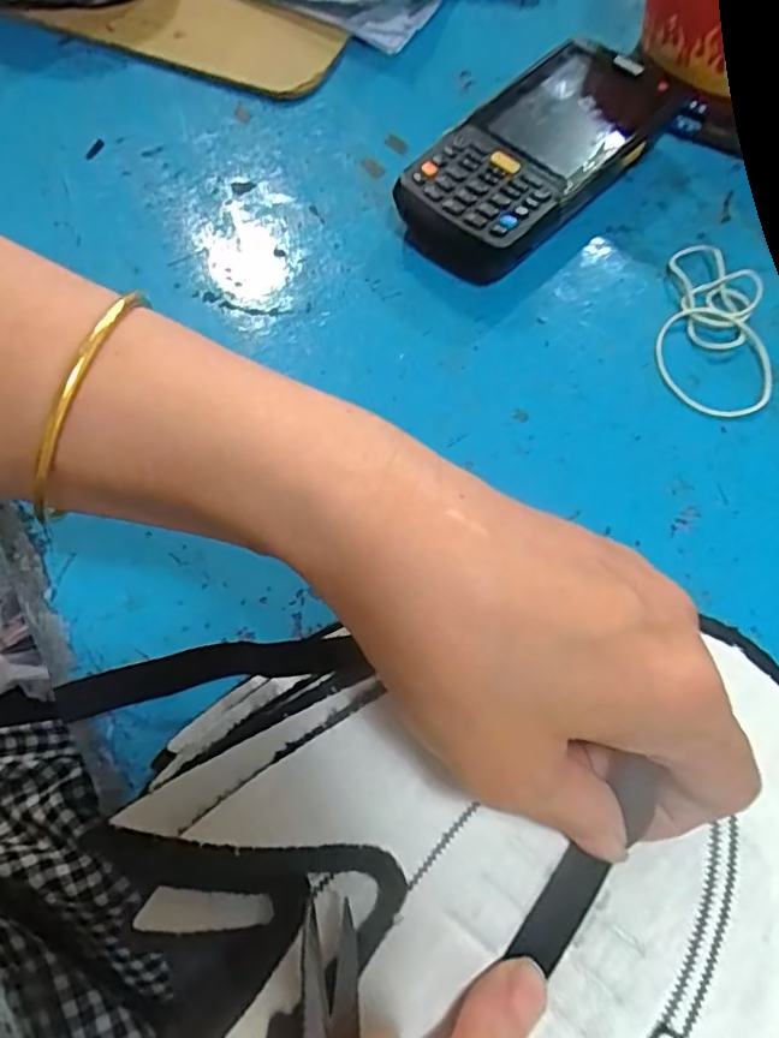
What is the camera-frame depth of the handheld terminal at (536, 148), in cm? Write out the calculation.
Edge pixels: (428, 258), (653, 66)
True size parallel to the image plane ≈ 14.6 cm
Size in pixels = √((653 - 428)² + (258 - 66)²) = 296 px
Focal length ≈ 690 px
Distance = focal length · true size / size in pixels = 690 · 14.6 / 296 = 34.0 cm
